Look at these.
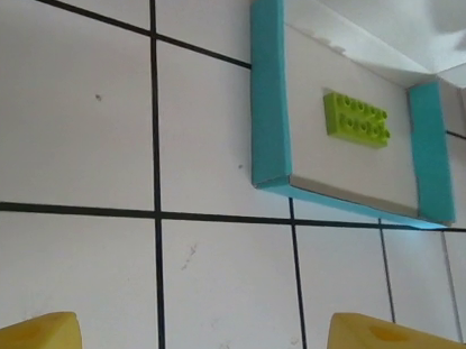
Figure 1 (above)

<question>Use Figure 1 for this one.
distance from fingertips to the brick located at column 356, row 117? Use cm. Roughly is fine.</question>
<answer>28</answer>
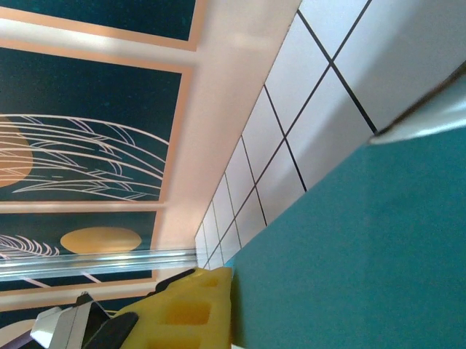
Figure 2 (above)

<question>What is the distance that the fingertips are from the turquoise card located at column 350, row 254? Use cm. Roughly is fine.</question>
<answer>5</answer>
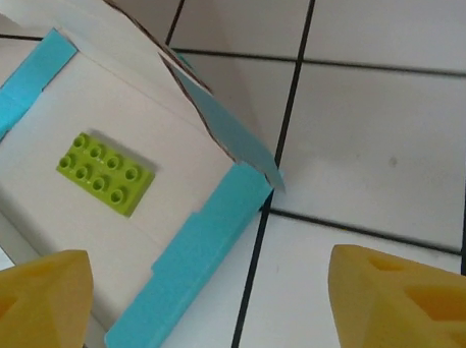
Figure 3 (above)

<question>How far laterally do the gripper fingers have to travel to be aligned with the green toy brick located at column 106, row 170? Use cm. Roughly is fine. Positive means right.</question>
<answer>-6</answer>
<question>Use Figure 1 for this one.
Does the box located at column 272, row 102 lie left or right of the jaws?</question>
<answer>right</answer>
